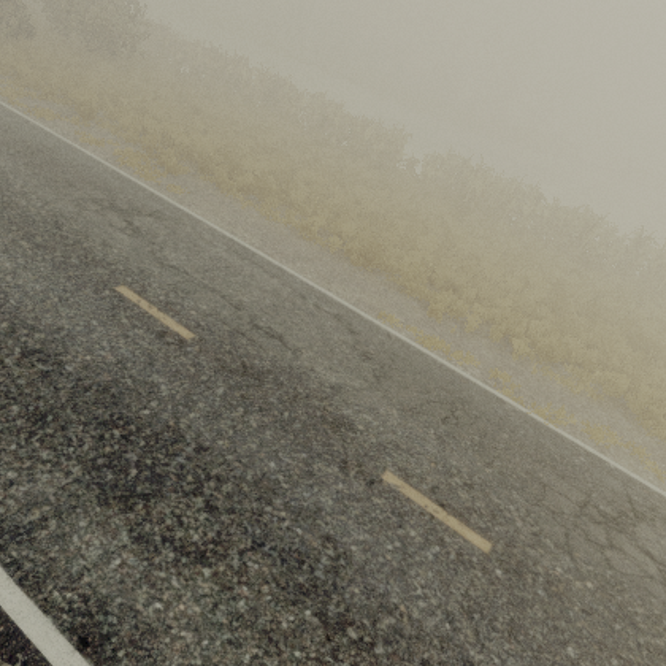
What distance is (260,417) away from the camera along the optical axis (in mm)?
6585

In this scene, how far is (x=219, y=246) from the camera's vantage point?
35.3 ft

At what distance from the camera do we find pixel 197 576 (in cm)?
464

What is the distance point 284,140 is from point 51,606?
2020cm

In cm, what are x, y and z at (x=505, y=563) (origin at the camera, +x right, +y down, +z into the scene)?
(198, 265, 567)

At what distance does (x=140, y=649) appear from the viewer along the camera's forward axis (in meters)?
4.04

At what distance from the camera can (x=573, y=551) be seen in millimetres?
6151

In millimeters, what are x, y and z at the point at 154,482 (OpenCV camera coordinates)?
(-1870, 1584, 5346)

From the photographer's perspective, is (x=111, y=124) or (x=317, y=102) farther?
(x=317, y=102)

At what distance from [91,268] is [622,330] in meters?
13.2

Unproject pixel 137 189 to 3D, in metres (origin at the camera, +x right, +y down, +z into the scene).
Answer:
(-4.53, -3.31, 12.09)

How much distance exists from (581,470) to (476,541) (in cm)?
294

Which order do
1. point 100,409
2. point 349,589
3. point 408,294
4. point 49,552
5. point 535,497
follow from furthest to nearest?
1. point 408,294
2. point 535,497
3. point 100,409
4. point 349,589
5. point 49,552

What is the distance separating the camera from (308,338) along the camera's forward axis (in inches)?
339

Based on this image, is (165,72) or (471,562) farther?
(165,72)

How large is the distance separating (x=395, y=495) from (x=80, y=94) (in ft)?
52.2

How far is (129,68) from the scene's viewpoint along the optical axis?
2362 centimetres

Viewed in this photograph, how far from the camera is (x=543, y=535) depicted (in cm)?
624

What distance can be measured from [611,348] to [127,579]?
1177cm

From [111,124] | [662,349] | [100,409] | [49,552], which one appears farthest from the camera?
[111,124]

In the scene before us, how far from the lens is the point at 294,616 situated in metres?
4.55

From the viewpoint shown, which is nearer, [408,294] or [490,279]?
[408,294]
